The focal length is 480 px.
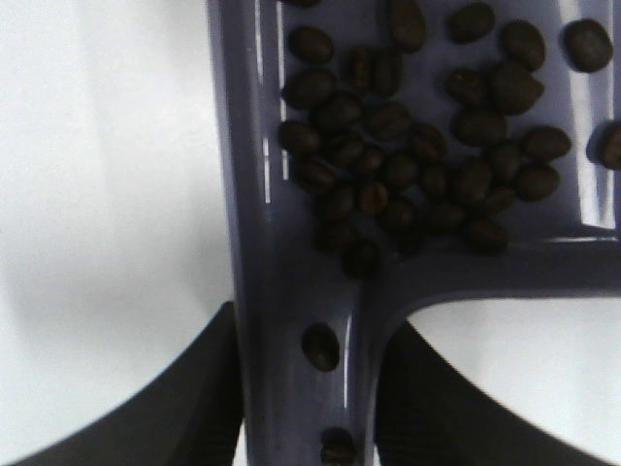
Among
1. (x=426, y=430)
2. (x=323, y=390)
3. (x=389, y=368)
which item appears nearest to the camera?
(x=426, y=430)

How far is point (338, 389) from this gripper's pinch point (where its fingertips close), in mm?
22

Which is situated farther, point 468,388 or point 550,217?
point 550,217

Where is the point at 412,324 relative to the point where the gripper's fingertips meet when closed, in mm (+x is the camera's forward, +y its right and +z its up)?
(5, 27, 2)

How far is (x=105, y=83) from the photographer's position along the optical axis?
0.113 m

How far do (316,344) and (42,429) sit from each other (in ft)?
0.294

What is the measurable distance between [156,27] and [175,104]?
0.017 metres

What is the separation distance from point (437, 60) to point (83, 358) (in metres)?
0.123

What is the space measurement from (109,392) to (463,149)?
0.119 meters

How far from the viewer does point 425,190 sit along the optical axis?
0.119 meters

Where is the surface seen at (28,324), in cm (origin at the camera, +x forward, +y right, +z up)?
(13.4, -7.7, -3.1)

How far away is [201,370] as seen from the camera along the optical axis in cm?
8.5

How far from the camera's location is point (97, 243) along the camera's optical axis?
0.125 m

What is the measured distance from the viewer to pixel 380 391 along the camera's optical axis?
104 millimetres

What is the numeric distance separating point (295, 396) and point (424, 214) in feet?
0.201

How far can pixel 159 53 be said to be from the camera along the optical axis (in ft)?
0.363

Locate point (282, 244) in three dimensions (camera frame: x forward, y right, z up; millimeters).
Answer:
(124, -7, -8)

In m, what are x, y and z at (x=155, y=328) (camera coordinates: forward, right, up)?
(0.133, -0.042, -0.032)

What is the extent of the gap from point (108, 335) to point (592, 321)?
0.130 m

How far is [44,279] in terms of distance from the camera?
129 millimetres

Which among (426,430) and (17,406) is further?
(17,406)

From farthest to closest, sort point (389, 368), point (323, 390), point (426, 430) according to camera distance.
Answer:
1. point (323, 390)
2. point (389, 368)
3. point (426, 430)

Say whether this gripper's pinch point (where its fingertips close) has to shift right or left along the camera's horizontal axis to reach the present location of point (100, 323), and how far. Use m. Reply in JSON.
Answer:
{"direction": "left", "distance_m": 0.057}

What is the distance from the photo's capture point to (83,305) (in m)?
0.131

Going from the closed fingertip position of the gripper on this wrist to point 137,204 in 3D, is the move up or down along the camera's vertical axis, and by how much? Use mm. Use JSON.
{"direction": "up", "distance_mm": 34}

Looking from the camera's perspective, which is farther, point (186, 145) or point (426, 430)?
point (186, 145)

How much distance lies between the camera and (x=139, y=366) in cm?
13.7
